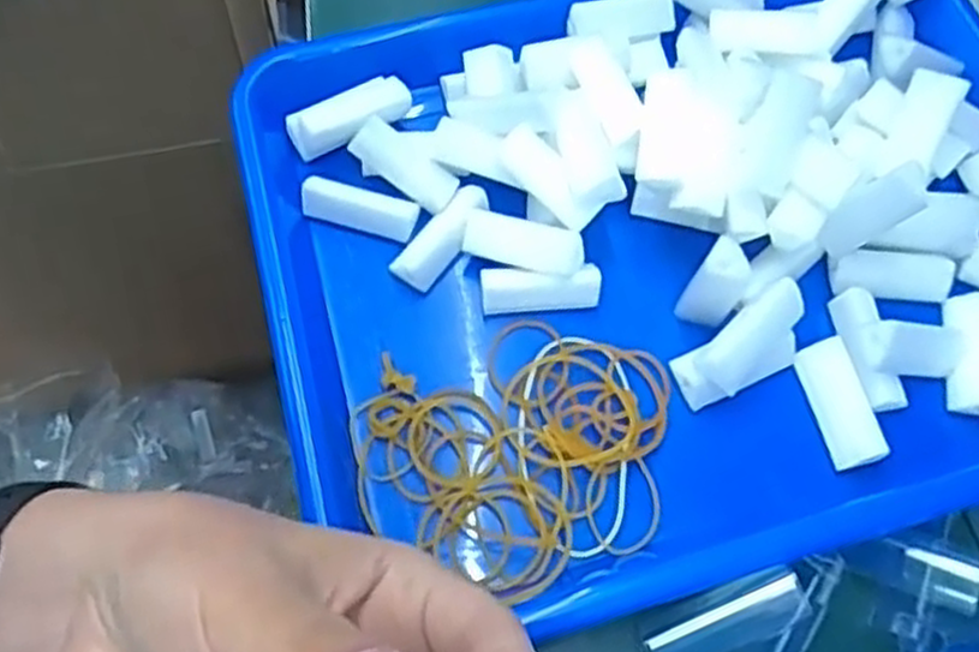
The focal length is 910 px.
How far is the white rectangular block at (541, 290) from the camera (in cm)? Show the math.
Opposite edges: (480, 292), (601, 287)
Physical span ≈ 4.7 cm
Span in pixels = √((601 − 480)² + (292 − 287)²) = 121 px
Distance = focal length × physical span / span in pixels = 910 × 4.7 / 121 = 35.3 cm
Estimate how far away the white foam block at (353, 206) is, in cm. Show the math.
Opposite edges: (301, 194), (415, 225)
Physical span ≈ 4.8 cm
Span in pixels = √((415 − 301)² + (225 − 194)²) = 118 px
Distance = focal length × physical span / span in pixels = 910 × 4.8 / 118 = 37.0 cm
